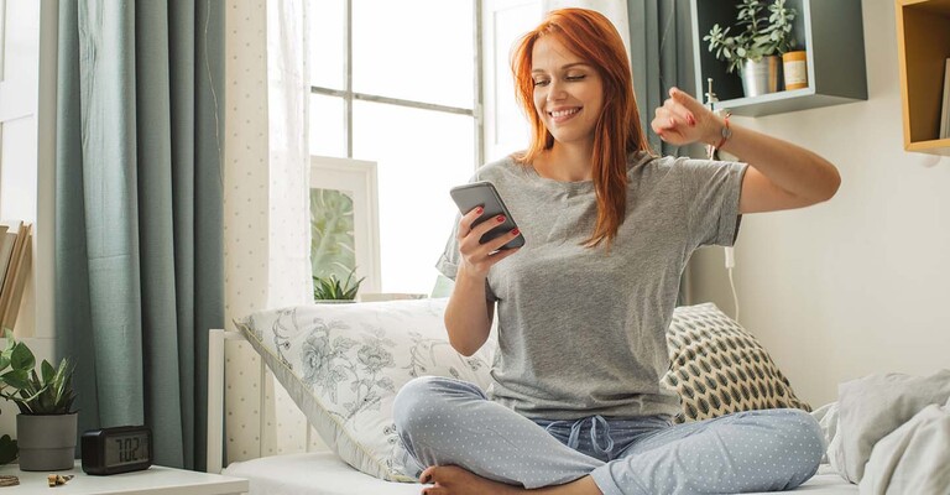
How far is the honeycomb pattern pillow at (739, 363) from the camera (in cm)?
235.9
